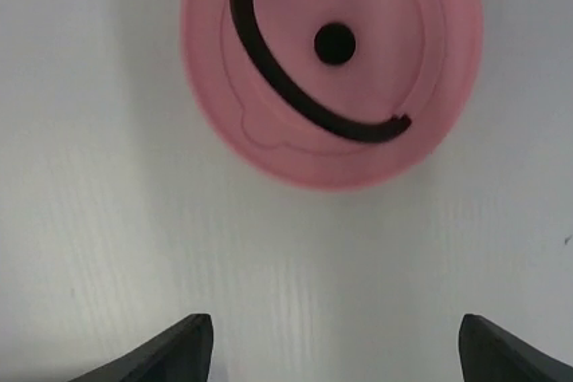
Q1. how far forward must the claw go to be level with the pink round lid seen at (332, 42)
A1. approximately 5in

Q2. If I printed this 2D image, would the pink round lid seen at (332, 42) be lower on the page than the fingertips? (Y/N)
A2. N

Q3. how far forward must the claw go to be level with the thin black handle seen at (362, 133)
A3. approximately 4in

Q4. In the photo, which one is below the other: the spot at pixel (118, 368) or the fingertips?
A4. the spot at pixel (118, 368)

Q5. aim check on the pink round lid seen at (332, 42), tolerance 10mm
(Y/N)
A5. N

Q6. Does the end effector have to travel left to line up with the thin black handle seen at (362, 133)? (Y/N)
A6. N

